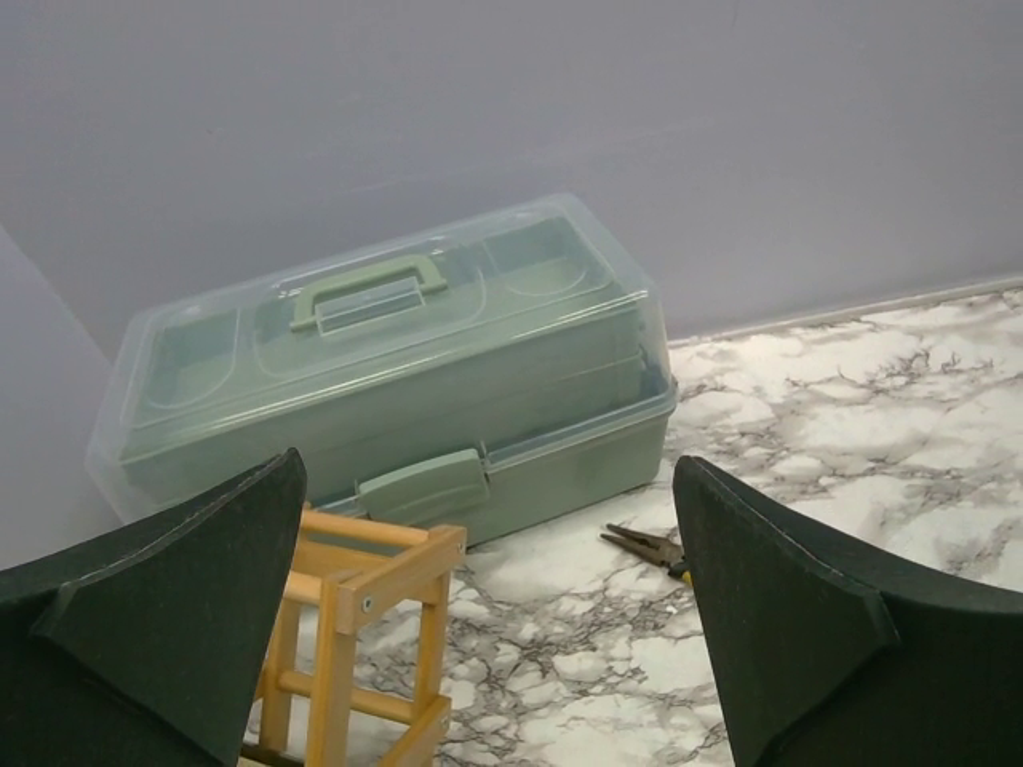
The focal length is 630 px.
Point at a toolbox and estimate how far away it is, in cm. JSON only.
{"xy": [467, 374], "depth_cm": 43.5}
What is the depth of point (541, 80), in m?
0.532
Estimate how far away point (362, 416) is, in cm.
43.0
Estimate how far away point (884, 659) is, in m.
0.066
